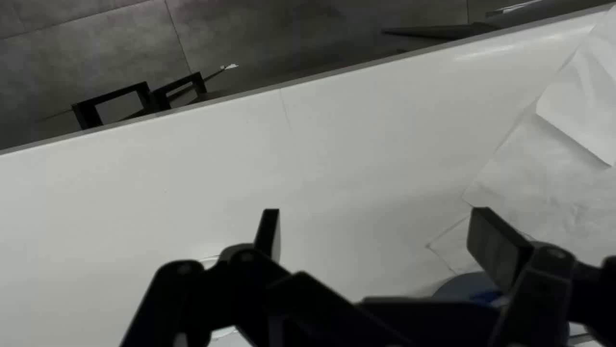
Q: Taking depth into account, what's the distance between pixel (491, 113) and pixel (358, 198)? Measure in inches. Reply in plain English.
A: I'd say 6.7 in.
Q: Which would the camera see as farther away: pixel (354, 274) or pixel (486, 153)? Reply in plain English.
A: Pixel (354, 274) is further away.
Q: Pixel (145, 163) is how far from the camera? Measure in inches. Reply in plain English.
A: 15.6 in or so.
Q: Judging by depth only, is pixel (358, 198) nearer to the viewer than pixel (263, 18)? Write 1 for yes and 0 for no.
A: 1
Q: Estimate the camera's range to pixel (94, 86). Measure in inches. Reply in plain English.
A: I'd estimate 46.8 in.
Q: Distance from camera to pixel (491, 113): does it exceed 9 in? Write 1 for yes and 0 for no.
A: 1
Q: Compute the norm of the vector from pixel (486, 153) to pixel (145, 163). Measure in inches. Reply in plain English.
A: About 15.1 in apart.
